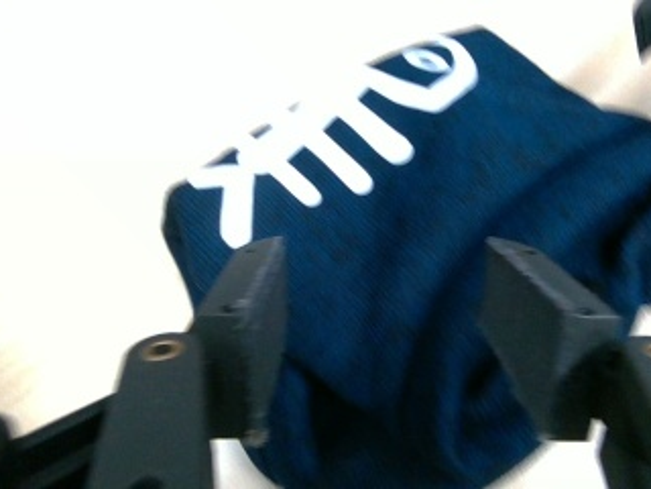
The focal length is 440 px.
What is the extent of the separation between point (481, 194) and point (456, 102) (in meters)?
0.050

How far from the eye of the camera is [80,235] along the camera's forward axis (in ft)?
0.759

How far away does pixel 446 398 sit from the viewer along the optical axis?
0.135 metres

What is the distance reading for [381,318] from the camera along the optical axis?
15.1 cm

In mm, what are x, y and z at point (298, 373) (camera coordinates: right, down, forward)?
(-9, 45, 154)

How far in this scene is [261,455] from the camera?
0.152 m

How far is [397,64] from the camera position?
201mm

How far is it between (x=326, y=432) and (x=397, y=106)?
13.3 cm

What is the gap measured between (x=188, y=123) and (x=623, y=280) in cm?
24.2

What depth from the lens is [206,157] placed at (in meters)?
0.255

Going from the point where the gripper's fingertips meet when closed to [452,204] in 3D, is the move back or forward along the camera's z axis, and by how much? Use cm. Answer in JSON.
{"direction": "forward", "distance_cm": 4.6}

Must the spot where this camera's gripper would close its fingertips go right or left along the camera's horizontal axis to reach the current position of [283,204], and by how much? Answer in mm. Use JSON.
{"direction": "left", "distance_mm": 30}

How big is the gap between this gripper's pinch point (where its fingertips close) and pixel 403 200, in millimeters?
62

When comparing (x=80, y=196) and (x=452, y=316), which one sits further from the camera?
(x=80, y=196)

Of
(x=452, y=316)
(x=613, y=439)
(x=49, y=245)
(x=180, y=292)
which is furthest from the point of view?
(x=49, y=245)

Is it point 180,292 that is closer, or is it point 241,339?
point 241,339

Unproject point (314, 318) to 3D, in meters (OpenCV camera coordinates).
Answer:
(-0.004, 0.026, 0.153)

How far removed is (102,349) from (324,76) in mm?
205

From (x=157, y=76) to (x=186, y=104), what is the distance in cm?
4.0

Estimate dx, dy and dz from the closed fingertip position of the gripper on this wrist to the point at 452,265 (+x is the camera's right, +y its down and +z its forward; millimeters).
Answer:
(29, 0, 37)

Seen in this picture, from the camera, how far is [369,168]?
174mm

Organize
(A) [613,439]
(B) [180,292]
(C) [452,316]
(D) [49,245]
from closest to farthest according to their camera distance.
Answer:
(A) [613,439]
(C) [452,316]
(B) [180,292]
(D) [49,245]

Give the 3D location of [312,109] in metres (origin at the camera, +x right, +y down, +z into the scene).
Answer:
(-0.006, -0.058, 0.190)

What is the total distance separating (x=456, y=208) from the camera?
0.158 m

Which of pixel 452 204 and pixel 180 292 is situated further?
pixel 180 292

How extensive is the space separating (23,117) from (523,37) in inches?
13.19

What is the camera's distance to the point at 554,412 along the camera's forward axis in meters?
0.072
